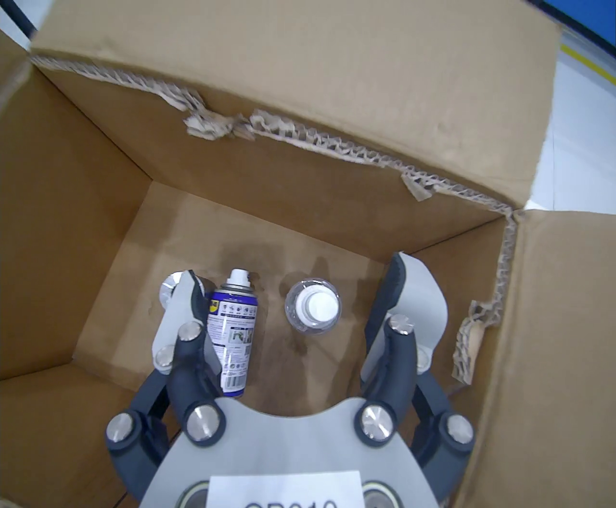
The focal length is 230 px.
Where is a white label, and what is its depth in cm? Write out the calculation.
Location: (287, 491)
Endpoints: (208, 489), (362, 489)
Span in pixels = 362 - 208 = 154 px
Actual span ~ 3.2 cm
Distance = focal length * actual span / span in pixels = 230 * 3.2 / 154 = 4.8 cm
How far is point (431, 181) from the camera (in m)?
0.118
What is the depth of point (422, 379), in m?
0.084
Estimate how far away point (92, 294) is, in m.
0.227
